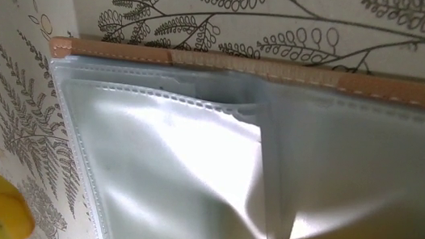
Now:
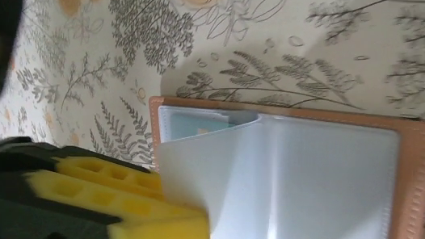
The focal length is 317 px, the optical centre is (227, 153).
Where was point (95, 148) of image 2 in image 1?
[6, 111]
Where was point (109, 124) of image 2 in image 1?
[14, 76]
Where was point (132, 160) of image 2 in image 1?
[53, 134]
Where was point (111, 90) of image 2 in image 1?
[4, 18]
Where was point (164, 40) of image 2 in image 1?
out of view
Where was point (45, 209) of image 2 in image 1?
out of view
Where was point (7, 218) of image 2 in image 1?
out of view
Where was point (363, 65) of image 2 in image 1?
out of view
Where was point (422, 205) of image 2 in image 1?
out of view
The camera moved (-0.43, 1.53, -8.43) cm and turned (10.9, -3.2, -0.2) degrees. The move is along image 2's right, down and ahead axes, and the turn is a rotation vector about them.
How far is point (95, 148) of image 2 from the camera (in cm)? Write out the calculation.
Same point in image 1: (6, 111)
Lens distortion: small
Corrected for the turn = (6, 111) rotated by (-10.9, 3.2, 0.2) degrees = (33, 171)
Disparity in x = 33 - 95 = -62 px
Pixels from centre = 33 - 227 = -194 px
Depth = (focal length * move right - pixels from centre * move ahead) / disparity = (317 * (-0.43) - (-194) * (-8.43)) / (-62) = (-136.31 - 1635.42) / (-62) = -1771.73 / (-62) = 28.6 cm
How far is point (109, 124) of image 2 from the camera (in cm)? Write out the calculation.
Same point in image 1: (14, 76)
Lens distortion: small
Corrected for the turn = (14, 76) rotated by (-10.9, 3.2, 0.2) degrees = (44, 139)
Disparity in x = 44 - 109 = -65 px
Pixels from centre = 44 - 227 = -183 px
Depth = (focal length * move right - pixels from centre * move ahead) / disparity = (317 * (-0.43) - (-183) * (-8.43)) / (-65) = (-136.31 - 1542.69) / (-65) = -1679 / (-65) = 25.8 cm
